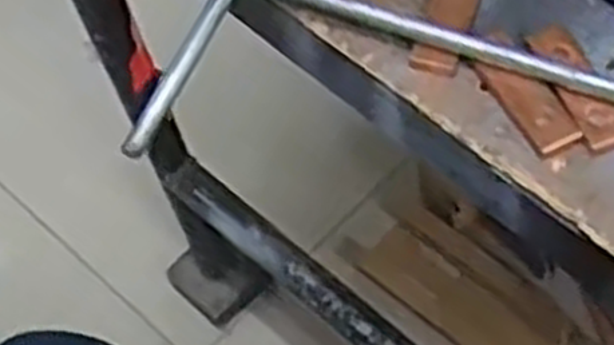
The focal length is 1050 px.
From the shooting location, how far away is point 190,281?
104.3 centimetres

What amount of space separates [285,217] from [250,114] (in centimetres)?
12.1

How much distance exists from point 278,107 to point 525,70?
2.113ft

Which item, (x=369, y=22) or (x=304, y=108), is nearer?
(x=369, y=22)

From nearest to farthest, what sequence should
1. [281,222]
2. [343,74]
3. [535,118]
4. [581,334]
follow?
[535,118]
[343,74]
[581,334]
[281,222]

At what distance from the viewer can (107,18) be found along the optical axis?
2.320ft

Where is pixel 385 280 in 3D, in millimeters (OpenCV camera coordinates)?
(80, 109, 1063)

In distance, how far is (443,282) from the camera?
1.059 m

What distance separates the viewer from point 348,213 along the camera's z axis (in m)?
1.115

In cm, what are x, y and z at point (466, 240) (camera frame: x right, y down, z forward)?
(15.9, 6.7, 104.6)

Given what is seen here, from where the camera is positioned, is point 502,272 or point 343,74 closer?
point 343,74

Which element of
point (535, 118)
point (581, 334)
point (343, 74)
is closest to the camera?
point (535, 118)

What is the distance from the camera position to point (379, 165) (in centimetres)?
110.1

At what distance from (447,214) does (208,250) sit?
237 mm

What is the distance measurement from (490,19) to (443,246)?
636mm

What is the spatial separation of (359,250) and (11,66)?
0.515 metres

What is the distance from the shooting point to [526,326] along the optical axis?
102.1cm

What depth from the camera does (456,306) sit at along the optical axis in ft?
3.456

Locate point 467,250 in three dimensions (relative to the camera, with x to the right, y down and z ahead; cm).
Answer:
(16.1, 7.8, 104.7)

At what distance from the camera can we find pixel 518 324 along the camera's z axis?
102.7 cm

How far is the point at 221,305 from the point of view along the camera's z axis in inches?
41.13

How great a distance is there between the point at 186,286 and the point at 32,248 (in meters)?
0.468

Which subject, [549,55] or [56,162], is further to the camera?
[56,162]
